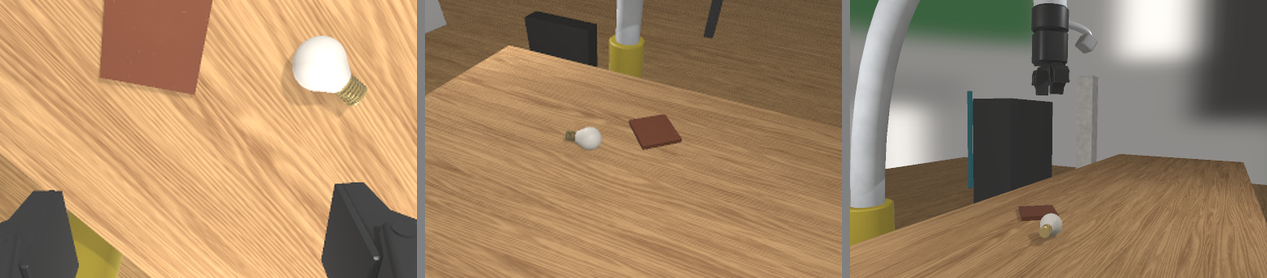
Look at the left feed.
1. Q: how far are the fingertips from the bulb in inches? Leave out the unit.
8.4
